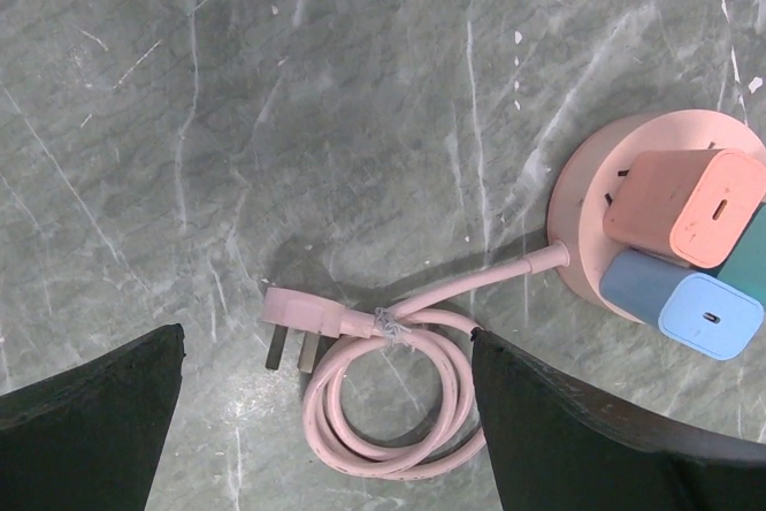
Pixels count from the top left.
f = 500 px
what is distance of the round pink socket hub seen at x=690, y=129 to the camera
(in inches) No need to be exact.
roughly 9 in
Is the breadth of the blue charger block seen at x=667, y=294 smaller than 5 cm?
yep
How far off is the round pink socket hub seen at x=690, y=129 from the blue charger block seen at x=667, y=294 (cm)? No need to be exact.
roughly 8 cm
